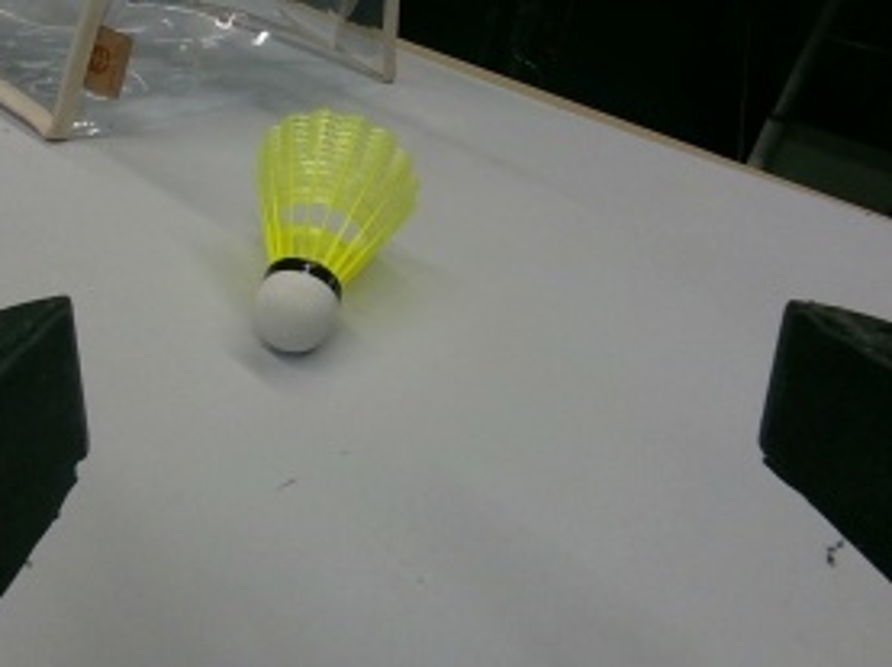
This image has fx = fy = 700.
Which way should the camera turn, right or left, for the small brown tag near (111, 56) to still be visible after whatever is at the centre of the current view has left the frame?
left

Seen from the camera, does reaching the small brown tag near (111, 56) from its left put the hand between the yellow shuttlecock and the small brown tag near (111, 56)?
no

